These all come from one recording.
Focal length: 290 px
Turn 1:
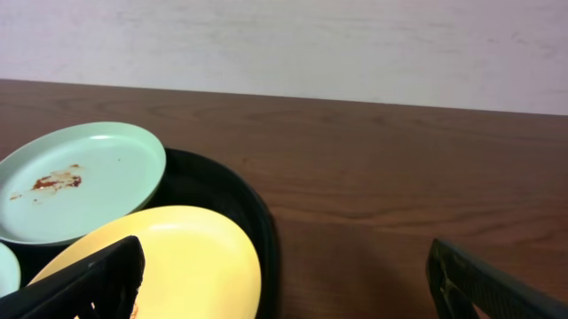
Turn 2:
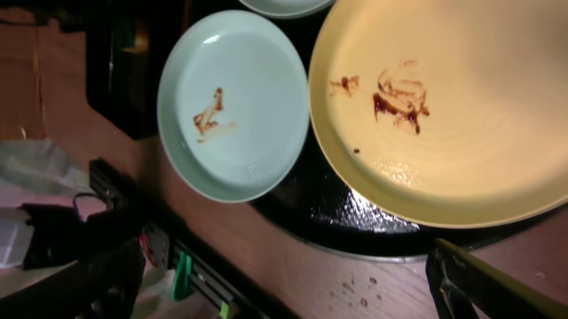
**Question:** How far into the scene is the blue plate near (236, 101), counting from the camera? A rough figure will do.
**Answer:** 30 cm

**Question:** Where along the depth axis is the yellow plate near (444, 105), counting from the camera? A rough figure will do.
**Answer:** 20 cm

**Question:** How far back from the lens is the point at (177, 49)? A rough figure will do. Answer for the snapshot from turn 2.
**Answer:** 31 cm

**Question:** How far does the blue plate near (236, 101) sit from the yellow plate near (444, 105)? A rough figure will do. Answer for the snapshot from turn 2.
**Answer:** 19 cm

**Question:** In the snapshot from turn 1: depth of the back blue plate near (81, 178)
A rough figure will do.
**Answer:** 34 cm

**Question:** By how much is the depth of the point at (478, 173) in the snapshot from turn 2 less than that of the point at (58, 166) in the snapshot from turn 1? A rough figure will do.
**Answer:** 16 cm

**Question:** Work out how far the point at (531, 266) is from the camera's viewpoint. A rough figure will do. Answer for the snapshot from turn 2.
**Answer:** 18 cm

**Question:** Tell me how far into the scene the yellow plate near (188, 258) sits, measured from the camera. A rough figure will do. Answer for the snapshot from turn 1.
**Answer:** 27 cm

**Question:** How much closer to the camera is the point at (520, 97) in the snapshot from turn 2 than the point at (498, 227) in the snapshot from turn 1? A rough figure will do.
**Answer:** 15 cm

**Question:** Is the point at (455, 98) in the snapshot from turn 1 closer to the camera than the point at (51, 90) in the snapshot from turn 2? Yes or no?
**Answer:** yes

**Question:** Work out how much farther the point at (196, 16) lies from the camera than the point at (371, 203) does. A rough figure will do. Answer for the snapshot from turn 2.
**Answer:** 12 cm

